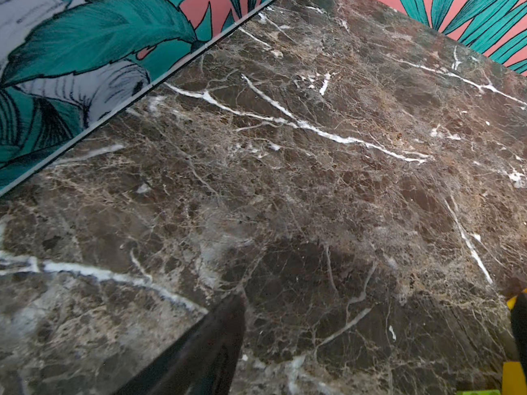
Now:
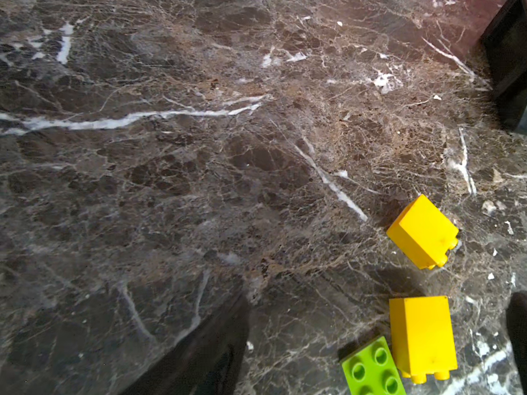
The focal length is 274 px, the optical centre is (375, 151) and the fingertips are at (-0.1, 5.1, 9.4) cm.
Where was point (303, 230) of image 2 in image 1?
[442, 267]
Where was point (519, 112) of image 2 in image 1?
out of view
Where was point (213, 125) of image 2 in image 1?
[394, 163]
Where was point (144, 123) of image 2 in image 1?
[355, 146]
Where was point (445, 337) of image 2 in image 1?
out of view
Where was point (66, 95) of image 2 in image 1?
[320, 113]
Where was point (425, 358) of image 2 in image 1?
out of view
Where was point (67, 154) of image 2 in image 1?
[314, 148]
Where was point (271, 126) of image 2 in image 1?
[430, 179]
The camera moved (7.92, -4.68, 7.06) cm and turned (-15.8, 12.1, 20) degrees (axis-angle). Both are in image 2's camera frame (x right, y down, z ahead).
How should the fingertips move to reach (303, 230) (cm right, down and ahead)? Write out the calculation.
Same point in image 1: (442, 267)
Lens distortion: small
Corrected for the turn = (442, 267) rotated by (15.8, -12.1, -20) degrees = (401, 167)
Shift in x = 401 − 303 = 98 px
Pixels from centre = 401 − 375 = 26 px
Depth = (focal length × move right − pixels from centre × move ahead) ÷ shift = (274 × 7.92 − 26 × 7.06) ÷ 98 = (2170.08 − 183.56) ÷ 98 = 1986.52 ÷ 98 = 20.3 cm
Right of the camera ≈ -5.3 cm
Down from the camera ≈ 5.5 cm
Offset = (right, down, depth) − fingertips = (-5.3, 5.5, 20.3) − (-0.1, 5.1, 9.4) = (-5.2, 0.4, 10.9) cm
Between the fingers? no
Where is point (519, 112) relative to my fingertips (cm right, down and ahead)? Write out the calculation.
Same point in image 1: out of view, so can't triangulate
Depth by eye ≈ 27.9 cm
Right of the camera ≈ 14.8 cm
Down from the camera ≈ -3.7 cm
Offset = (right, down, depth) − fingertips = (14.8, -3.7, 27.9) − (-0.1, 5.1, 9.4) = (14.9, -8.8, 18.5) cm
Between the fingers? no
